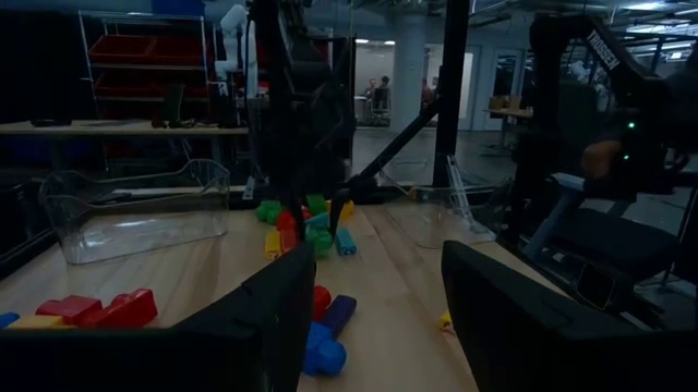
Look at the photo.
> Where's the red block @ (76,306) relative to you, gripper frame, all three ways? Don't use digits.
Left twenty-nine centimetres, down seventeen centimetres, forward twenty centimetres
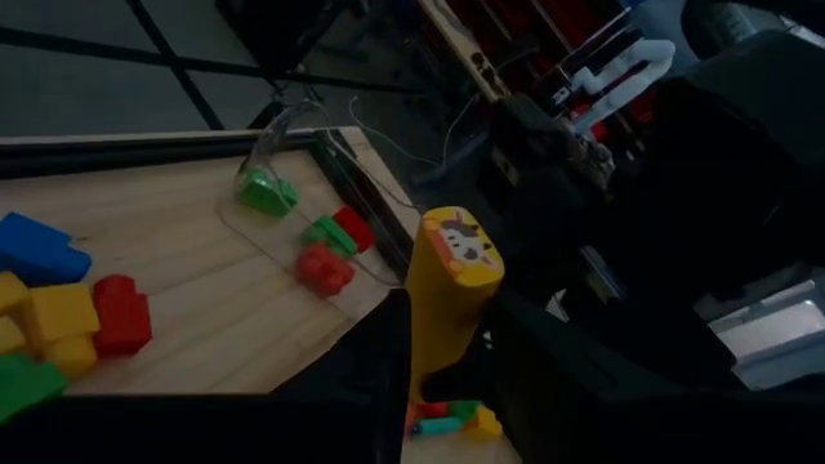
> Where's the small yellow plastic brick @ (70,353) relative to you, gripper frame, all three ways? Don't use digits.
Left twenty-four centimetres, down eleven centimetres, forward thirteen centimetres
